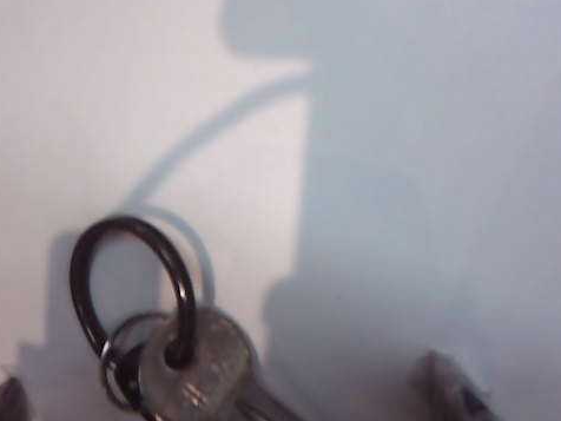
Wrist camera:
Check the distance from my fingertips to the keys @ (175, 360). (Unit: cm) Number only. 1.8
